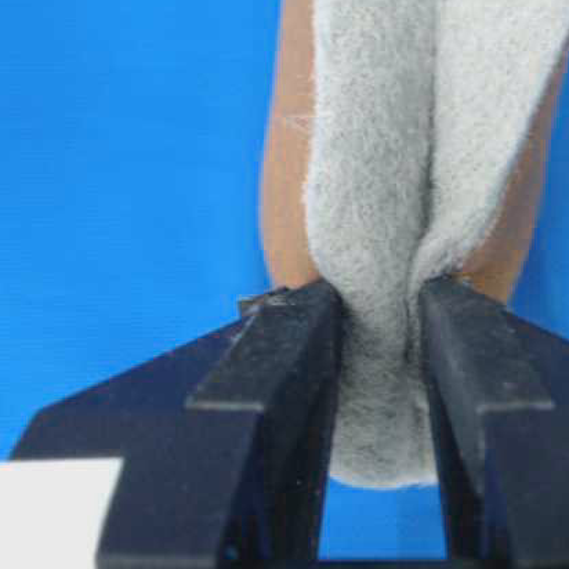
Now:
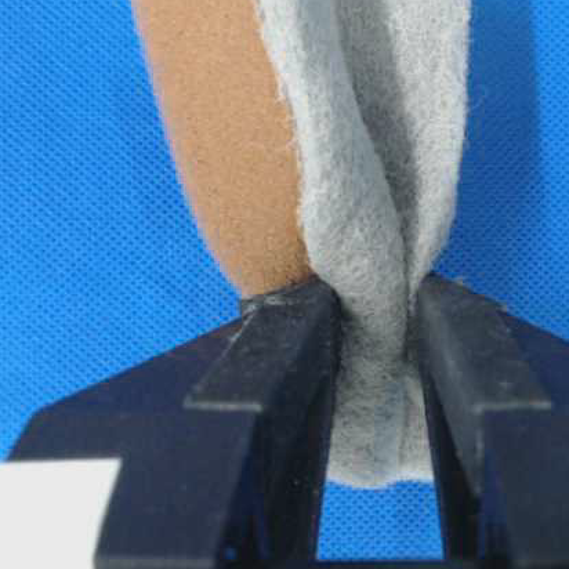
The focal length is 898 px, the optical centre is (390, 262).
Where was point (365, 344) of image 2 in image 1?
moved
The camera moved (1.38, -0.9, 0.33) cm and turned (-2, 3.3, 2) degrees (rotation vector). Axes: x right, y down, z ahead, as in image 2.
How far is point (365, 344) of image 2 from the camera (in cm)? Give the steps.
Match in image 1: it moved, so can't triangulate
Depth by eye ≈ 15.7 cm
